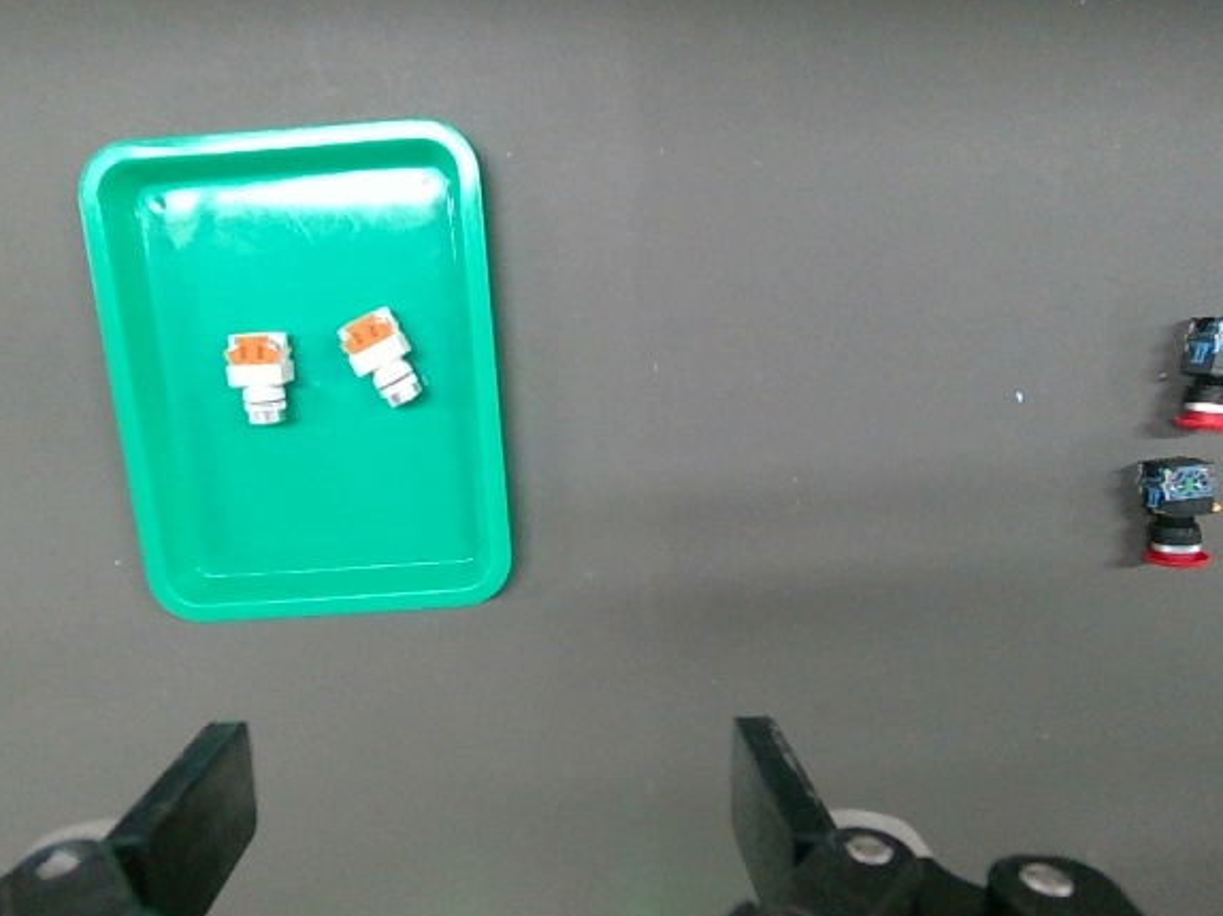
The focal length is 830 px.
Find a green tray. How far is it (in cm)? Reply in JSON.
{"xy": [359, 505], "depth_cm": 60.8}
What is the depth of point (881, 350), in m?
0.58
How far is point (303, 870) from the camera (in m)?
0.68
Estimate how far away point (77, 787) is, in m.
0.66
